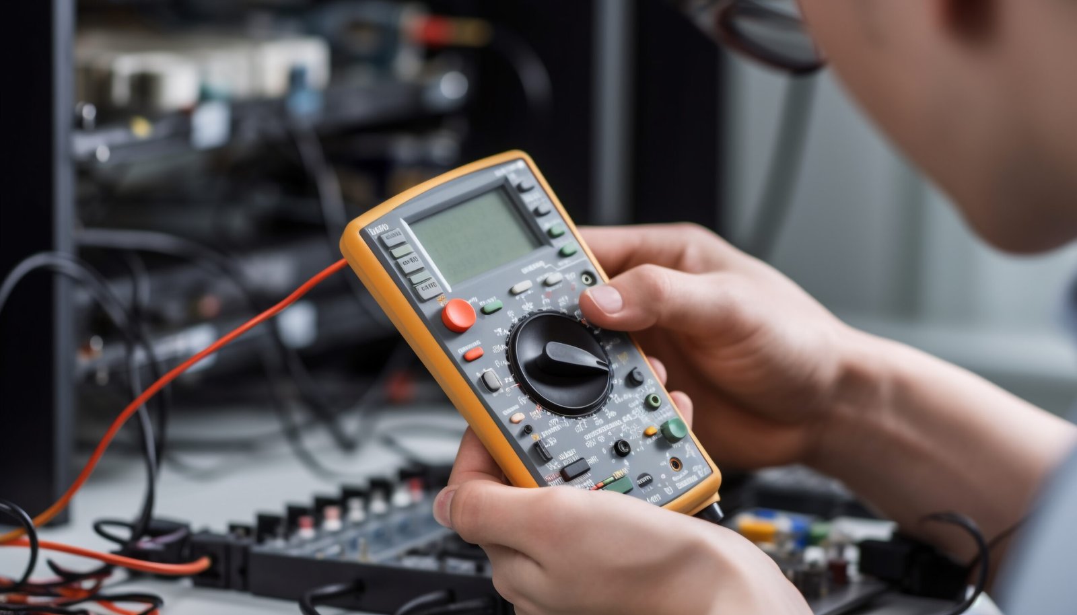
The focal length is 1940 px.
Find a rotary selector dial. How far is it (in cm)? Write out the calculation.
Pixel: (560, 363)
Opposite edges: (519, 322), (600, 405)
Apparent size = sqrt((600 - 519)^2 + (405 - 322)^2) = 116 px
Real size: about 5.3 cm
Depth = focal length * real size / apparent size = 1940 * 5.3 / 116 = 88.6 cm
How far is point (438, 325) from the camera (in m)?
0.875
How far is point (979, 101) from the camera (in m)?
0.733
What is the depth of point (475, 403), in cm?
86.4
